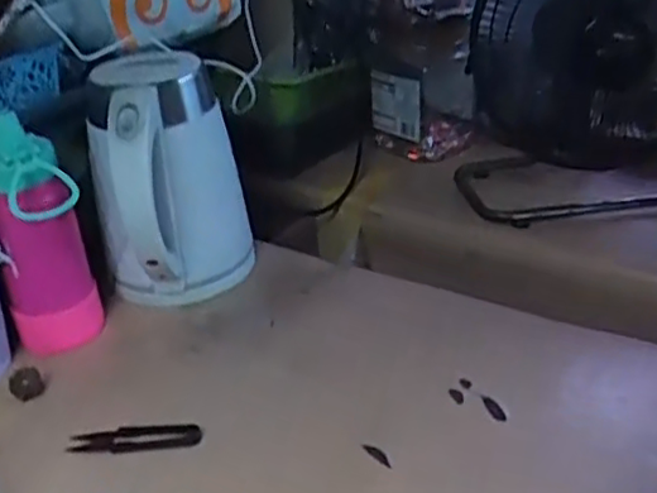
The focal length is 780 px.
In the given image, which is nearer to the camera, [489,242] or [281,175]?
[489,242]

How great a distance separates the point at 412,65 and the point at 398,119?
0.258ft

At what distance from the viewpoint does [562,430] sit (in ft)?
1.970

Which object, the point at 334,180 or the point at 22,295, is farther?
the point at 334,180

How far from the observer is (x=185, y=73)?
0.712 meters

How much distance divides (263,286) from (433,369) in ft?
0.702

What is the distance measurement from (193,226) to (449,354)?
0.266m

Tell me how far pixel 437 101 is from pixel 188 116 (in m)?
0.485

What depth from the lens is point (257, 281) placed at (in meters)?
0.790

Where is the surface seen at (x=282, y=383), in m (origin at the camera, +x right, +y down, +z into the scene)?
(-0.038, 0.112, 0.633)

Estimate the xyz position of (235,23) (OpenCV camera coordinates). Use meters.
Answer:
(-0.114, -0.273, 0.950)

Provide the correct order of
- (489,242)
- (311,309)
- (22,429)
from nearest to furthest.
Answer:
1. (22,429)
2. (311,309)
3. (489,242)

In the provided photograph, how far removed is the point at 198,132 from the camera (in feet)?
2.388

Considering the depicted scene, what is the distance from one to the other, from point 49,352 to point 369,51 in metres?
0.592

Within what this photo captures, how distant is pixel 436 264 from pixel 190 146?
0.327m

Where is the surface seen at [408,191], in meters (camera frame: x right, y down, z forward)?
(0.099, -0.068, 0.963)

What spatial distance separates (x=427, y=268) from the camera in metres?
0.892

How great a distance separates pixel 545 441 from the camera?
23.56 inches

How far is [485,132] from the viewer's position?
107.6cm

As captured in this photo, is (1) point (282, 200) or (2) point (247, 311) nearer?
(2) point (247, 311)

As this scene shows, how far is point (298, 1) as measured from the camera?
1.094 m

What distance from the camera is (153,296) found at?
0.757 metres

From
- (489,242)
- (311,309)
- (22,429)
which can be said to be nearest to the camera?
(22,429)
